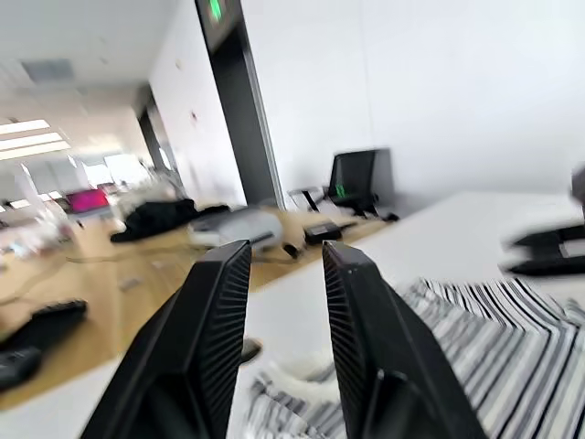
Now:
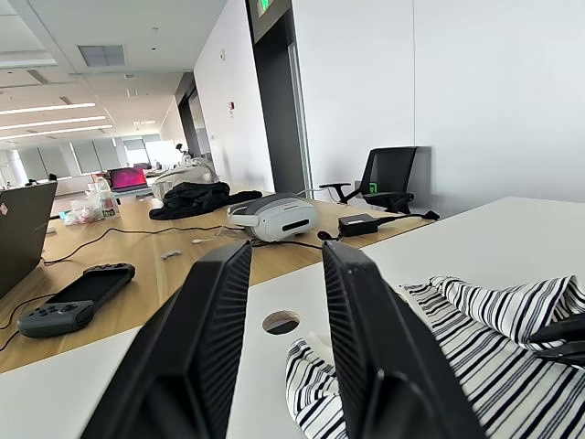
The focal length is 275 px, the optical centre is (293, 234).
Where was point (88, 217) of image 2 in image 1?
[42, 247]
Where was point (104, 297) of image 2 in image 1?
[53, 342]
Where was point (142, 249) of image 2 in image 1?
[98, 280]
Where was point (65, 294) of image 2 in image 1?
[10, 344]
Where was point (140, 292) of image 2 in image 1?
[96, 329]
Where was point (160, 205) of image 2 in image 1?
[122, 227]
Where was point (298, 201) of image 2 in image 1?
[261, 213]
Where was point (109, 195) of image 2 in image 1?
[65, 221]
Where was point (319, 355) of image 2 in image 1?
[282, 388]
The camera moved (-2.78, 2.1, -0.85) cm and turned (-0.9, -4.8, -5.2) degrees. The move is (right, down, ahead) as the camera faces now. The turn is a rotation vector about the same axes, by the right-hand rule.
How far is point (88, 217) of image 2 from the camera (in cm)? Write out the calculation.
Match in image 1: (42, 247)
Lens distortion: small
With the camera's turn undone = (42, 247) rotated by (0.9, 4.8, 5.2) degrees = (81, 222)
Shift in x = 81 − 88 = -7 px, too small to triangulate
Estimated depth ≈ 122.7 cm
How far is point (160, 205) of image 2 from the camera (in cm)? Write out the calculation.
Match in image 1: (122, 227)
Lens distortion: small
With the camera's turn undone = (122, 227) rotated by (0.9, 4.8, 5.2) degrees = (154, 209)
Shift in x = 154 − 160 = -6 px, too small to triangulate
Estimated depth ≈ 141.6 cm
